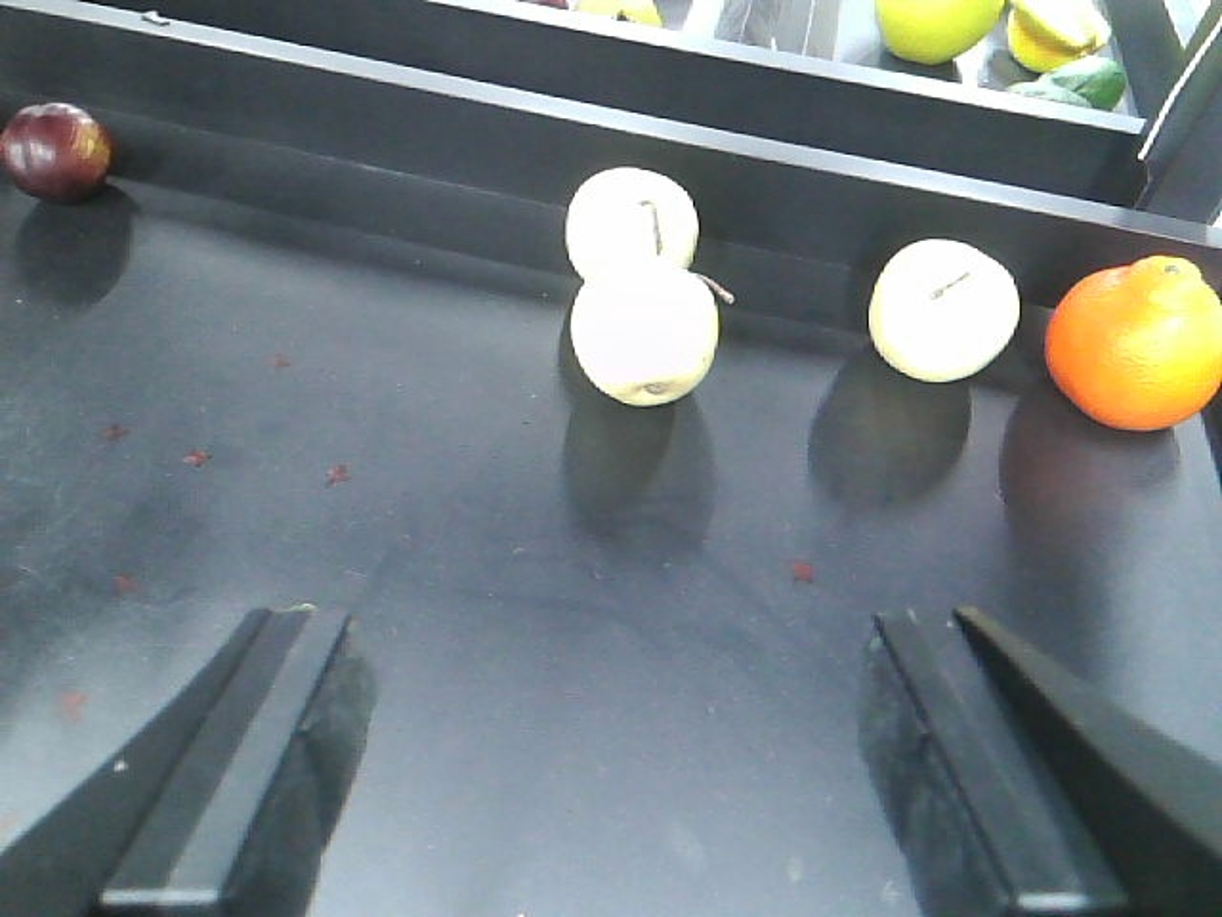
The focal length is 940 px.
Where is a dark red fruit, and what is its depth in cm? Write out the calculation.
Location: (58, 151)
Edges: (56, 104), (56, 201)
Size in pixels = 201 − 104 = 97 px
Actual size ≈ 6.0 cm
Distance from the camera = focal length × actual size ÷ size in pixels = 940 × 6.0 ÷ 97 = 58.1 cm
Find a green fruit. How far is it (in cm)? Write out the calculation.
Location: (1096, 77)
Edges: (1063, 65), (1122, 91)
Size in pixels = √((1122 − 1063)² + (91 − 65)²) = 64 px
Actual size ≈ 5.3 cm
Distance from the camera = focal length × actual size ÷ size in pixels = 940 × 5.3 ÷ 64 = 77.8 cm
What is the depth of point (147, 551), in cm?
45.5
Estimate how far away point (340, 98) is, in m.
0.651
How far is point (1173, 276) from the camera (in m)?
0.520
